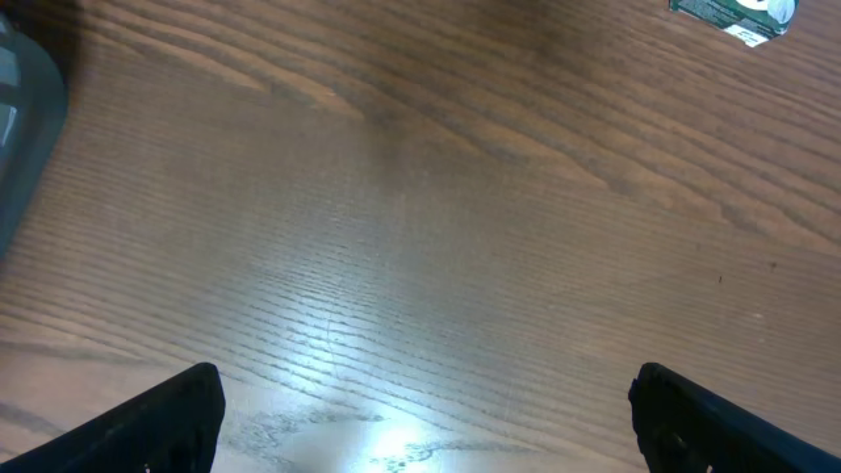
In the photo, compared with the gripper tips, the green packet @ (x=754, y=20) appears higher.
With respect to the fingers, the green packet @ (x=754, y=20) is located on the right.
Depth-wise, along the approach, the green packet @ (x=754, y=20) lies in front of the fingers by 20.9 centimetres.
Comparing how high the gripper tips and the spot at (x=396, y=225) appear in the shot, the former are lower.
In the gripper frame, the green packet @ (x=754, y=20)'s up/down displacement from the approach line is 7.8 centimetres up.
